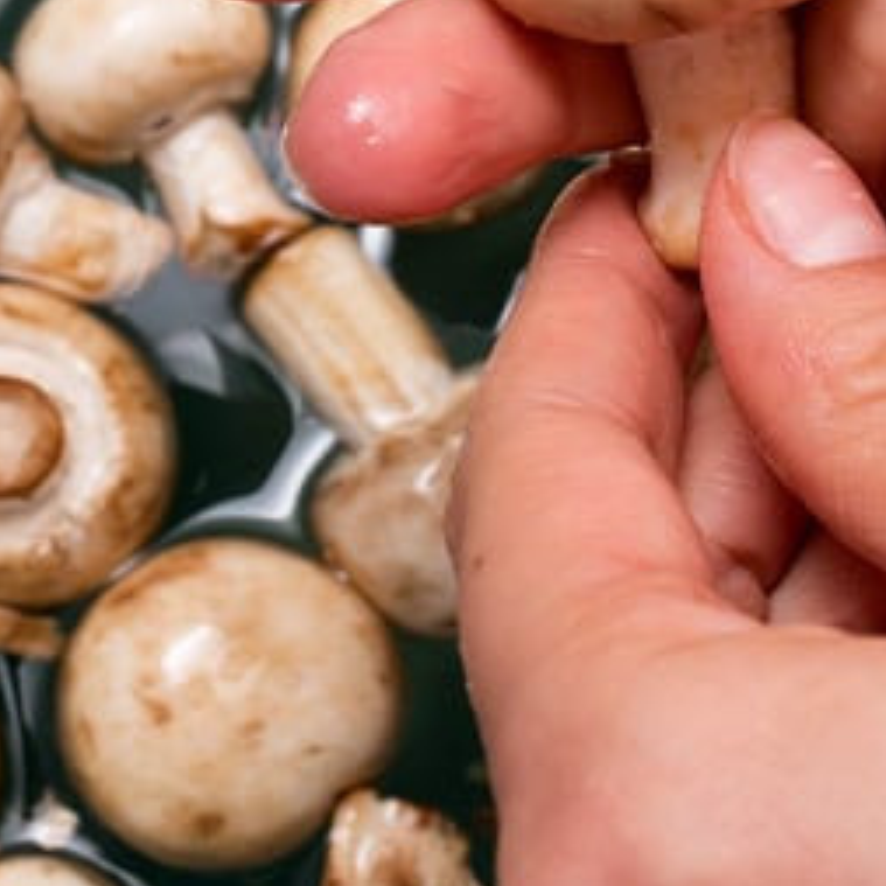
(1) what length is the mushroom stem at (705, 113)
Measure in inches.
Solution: 1.0 in
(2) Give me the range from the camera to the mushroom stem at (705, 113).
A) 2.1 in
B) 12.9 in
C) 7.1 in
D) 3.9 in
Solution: B)
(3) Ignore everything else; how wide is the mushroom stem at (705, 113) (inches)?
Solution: 0.6 in
